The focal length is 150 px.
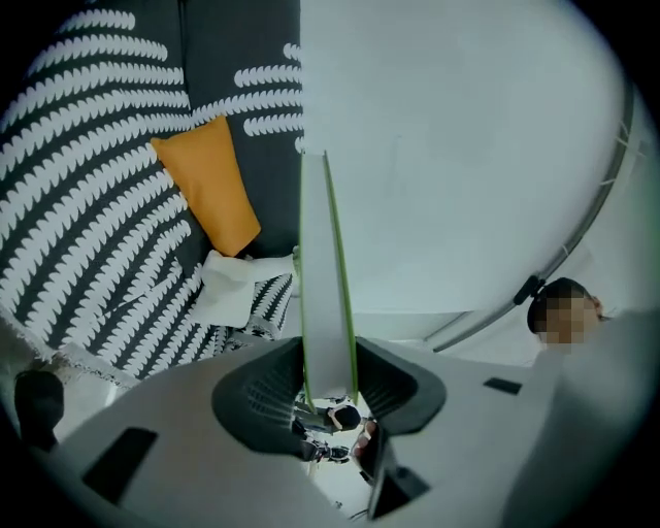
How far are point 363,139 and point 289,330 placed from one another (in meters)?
0.983

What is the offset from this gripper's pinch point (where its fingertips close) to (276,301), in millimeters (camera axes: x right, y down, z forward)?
(-214, 95, 469)

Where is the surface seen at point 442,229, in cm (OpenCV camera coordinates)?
(49.3, -14.9, 58.5)

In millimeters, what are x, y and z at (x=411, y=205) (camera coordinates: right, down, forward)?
(309, -218, 527)

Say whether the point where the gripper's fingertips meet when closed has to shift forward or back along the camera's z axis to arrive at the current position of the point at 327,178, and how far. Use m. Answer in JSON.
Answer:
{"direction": "forward", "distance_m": 0.025}

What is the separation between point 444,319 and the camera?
1.439 m

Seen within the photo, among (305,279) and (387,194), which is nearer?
(305,279)

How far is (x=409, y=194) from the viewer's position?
1.635ft

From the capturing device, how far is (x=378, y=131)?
36.6 centimetres

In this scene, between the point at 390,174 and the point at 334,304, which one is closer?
the point at 334,304

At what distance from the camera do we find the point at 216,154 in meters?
0.250

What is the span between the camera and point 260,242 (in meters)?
0.546

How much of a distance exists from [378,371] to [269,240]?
563mm

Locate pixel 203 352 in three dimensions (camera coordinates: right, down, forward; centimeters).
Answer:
(-34.6, 24.4, 32.4)

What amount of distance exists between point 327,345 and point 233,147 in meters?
0.457

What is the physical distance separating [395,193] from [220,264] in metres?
0.603

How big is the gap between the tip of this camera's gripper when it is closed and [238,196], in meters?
0.406

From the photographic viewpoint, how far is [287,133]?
33.1 centimetres

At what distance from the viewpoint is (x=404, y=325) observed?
1.532m

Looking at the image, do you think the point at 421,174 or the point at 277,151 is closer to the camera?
the point at 277,151

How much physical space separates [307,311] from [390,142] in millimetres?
531

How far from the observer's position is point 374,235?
0.628 m

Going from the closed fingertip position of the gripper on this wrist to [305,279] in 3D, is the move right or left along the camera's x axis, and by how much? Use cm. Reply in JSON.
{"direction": "left", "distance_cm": 2.4}

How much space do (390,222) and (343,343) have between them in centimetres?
58.2

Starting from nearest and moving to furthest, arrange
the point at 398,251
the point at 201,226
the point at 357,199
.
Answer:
1. the point at 201,226
2. the point at 357,199
3. the point at 398,251

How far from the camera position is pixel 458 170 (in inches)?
16.01

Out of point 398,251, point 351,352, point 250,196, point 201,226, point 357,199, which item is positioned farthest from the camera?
point 398,251
